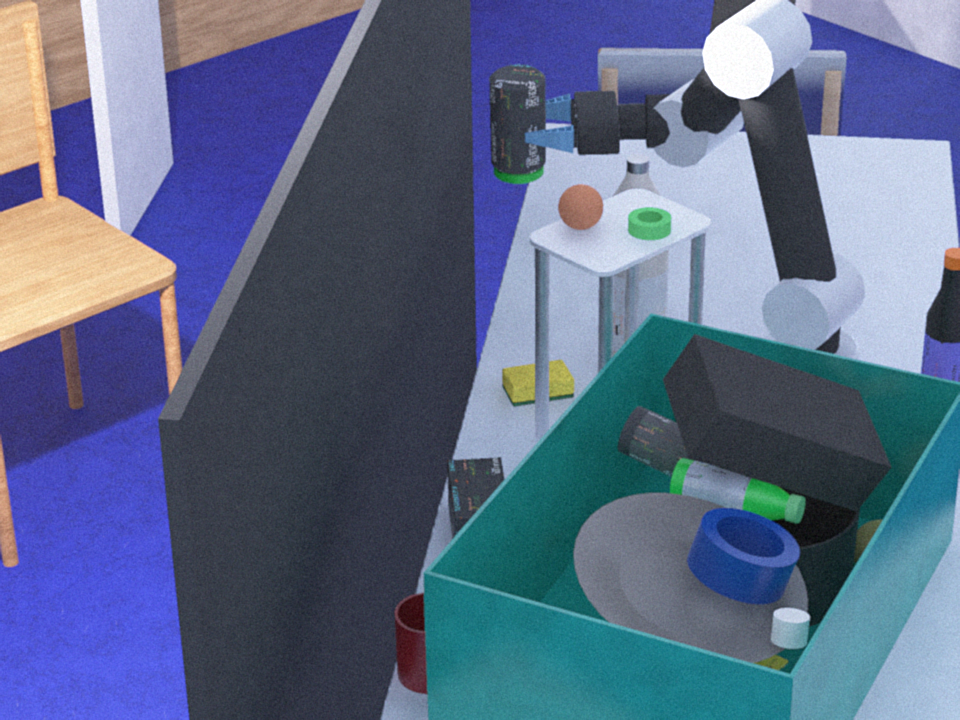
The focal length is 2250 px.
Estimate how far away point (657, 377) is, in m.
2.80
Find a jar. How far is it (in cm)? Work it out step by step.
Location: (516, 119)
Endpoints: (517, 65), (517, 183)
Size in the image = 183 − 65 = 118 px
Real size ≈ 16.6 cm
Depth = focal length × real size ÷ size in the image = 2250 × 16.6 ÷ 118 = 316.5 cm
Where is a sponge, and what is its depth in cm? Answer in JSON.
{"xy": [525, 383], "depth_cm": 299.5}
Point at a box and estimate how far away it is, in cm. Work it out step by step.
Location: (775, 423)
Endpoints: (665, 387), (889, 464)
Size in the image = √((889 − 665)² + (464 − 387)²) = 237 px
Real size ≈ 26.4 cm
Depth = focal length × real size ÷ size in the image = 2250 × 26.4 ÷ 237 = 250.6 cm
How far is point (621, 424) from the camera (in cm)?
274.5
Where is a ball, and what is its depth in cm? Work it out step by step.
Location: (580, 207)
Endpoints: (558, 207), (603, 207)
Size in the image = 603 − 558 = 45 px
Real size ≈ 5.5 cm
Depth = focal length × real size ÷ size in the image = 2250 × 5.5 ÷ 45 = 275.0 cm
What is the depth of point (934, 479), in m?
2.55
